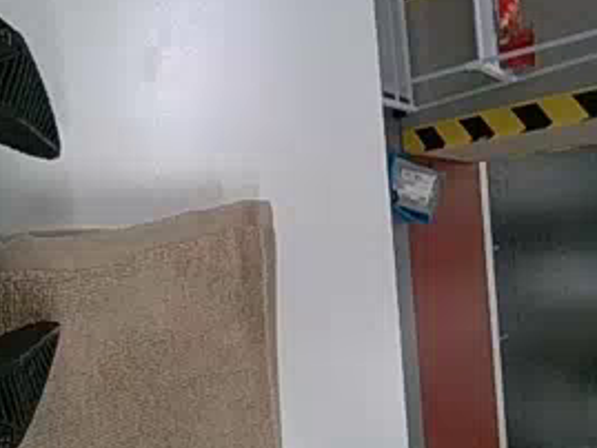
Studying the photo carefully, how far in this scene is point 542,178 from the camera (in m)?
3.739

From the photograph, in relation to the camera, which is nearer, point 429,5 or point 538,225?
point 429,5

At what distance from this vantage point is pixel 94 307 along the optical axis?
231 mm

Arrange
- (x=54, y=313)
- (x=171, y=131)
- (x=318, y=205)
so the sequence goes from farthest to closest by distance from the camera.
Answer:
(x=318, y=205), (x=171, y=131), (x=54, y=313)

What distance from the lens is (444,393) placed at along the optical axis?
7.564 feet

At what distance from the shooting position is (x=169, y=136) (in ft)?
0.925

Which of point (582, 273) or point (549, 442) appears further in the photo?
point (582, 273)

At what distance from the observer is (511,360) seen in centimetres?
299.5

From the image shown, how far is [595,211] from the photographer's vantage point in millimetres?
4967

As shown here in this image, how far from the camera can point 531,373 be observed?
3248 millimetres

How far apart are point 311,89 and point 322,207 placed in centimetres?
9.1

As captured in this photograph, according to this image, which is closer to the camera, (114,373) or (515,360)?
(114,373)

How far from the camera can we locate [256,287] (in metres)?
0.298

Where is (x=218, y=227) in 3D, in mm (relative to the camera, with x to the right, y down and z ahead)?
(-48, 2, 285)

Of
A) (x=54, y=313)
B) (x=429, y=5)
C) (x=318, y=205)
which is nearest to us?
(x=54, y=313)

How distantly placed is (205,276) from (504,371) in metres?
3.010

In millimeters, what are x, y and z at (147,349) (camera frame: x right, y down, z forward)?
(-82, 68, 249)

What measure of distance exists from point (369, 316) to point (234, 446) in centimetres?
17.1

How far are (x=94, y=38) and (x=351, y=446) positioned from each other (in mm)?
342

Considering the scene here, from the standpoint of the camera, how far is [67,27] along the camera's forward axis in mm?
242

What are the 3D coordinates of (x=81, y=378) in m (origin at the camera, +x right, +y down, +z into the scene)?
(-0.108, 0.077, 0.224)

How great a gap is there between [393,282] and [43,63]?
1.066ft

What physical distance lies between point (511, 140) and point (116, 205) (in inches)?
88.53
